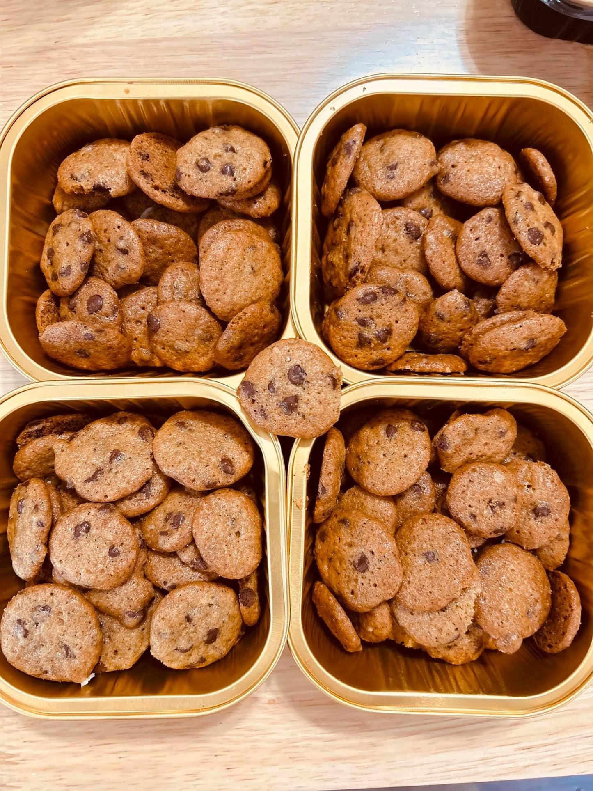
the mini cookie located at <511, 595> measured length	45 millimeters
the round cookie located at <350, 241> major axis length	45 millimeters
